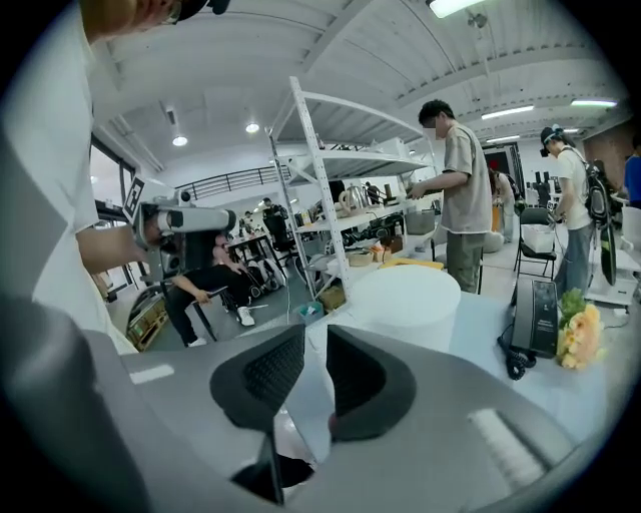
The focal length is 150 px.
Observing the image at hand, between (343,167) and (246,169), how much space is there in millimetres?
6626

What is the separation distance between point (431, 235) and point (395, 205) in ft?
2.226

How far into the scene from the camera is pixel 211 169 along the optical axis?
5.229 metres

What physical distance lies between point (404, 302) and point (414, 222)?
1823 mm

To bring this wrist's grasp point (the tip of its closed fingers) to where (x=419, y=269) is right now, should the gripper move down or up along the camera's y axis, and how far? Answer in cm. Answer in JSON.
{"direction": "up", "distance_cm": 3.0}

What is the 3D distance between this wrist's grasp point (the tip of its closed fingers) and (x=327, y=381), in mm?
305

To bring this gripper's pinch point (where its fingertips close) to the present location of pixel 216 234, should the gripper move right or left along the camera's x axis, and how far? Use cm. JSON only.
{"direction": "left", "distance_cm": 13.3}

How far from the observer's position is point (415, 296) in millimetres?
151

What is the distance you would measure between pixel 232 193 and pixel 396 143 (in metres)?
6.753

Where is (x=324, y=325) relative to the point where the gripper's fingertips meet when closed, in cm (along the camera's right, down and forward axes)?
(2.8, 18.8, 37.2)

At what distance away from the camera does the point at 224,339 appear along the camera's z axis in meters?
1.178

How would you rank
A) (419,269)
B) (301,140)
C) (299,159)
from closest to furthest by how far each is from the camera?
(419,269) < (299,159) < (301,140)

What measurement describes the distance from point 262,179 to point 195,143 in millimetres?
3280

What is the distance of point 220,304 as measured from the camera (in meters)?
1.896

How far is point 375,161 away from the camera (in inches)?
45.93

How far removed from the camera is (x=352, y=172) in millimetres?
1443

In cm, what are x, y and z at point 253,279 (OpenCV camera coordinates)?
(-82.4, 34.1, 187.1)

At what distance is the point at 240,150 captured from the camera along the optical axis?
18.494 ft

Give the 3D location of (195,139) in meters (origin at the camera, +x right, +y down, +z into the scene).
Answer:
(-4.560, -4.237, 3.976)

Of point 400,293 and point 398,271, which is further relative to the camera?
point 398,271

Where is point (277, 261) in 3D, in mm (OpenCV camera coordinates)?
(-595, 124, 2238)

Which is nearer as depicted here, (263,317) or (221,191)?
(263,317)

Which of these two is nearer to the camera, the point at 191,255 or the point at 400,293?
the point at 400,293

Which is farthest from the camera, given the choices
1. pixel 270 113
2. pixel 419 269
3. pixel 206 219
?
pixel 270 113

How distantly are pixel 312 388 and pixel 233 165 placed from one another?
7.709 metres

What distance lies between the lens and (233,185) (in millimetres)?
5910

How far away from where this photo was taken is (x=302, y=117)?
0.689 m
